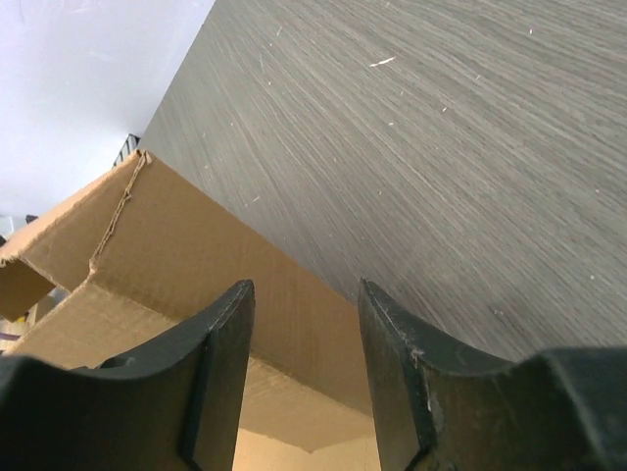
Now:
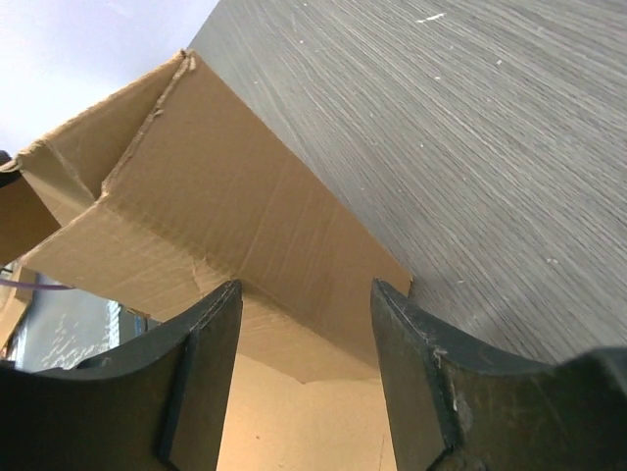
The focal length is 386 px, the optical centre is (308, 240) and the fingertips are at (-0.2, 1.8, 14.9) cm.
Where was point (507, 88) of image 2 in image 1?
[453, 136]
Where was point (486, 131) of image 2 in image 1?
[436, 180]
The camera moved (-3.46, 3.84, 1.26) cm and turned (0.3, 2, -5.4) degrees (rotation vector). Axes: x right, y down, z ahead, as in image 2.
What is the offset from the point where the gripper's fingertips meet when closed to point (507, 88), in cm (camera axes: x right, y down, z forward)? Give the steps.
In image 1: (453, 136)
Lens distortion: small
With the camera's turn undone = (453, 136) rotated by (-0.3, -2, 5.4) degrees = (447, 153)
Parallax in y = 153 - 88 = 65 px
Pixels from centre = 153 - 240 = -87 px
Depth = (focal length * move down - pixels from centre * move ahead) / parallax = (386 * 3.84 - (-87) * 1.26) / 65 = (1482.24 - (-109.62)) / 65 = 1591.86 / 65 = 24.5 cm
Right of the camera ~ 12.8 cm
Down from the camera ~ -9.7 cm
From the fingertips = (right, down, depth) - fingertips = (12.8, -9.7, 24.5) - (-0.2, 1.8, 14.9) = (13.0, -11.5, 9.6) cm
Between the fingers? no
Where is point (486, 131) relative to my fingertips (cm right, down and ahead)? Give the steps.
In image 1: (436, 180)
Lens distortion: small
With the camera's turn undone = (436, 180) rotated by (-0.3, -2, 5.4) degrees = (426, 194)
Parallax in y = 194 - 131 = 63 px
Pixels from centre = 194 - 240 = -46 px
Depth = (focal length * move down - pixels from centre * move ahead) / parallax = (386 * 3.84 - (-46) * 1.26) / 63 = (1482.24 - (-57.96)) / 63 = 1540.2 / 63 = 24.4 cm
Right of the camera = (x - centre x) * depth / focal length = (486 - 308) * 24.4 / 386 = 11.3 cm
Down from the camera = (y - centre y) * depth / focal length = (131 - 240) * 24.4 / 386 = -6.9 cm
From the fingertips = (right, down, depth) - fingertips = (11.3, -6.9, 24.4) - (-0.2, 1.8, 14.9) = (11.5, -8.7, 9.5) cm
Between the fingers? no
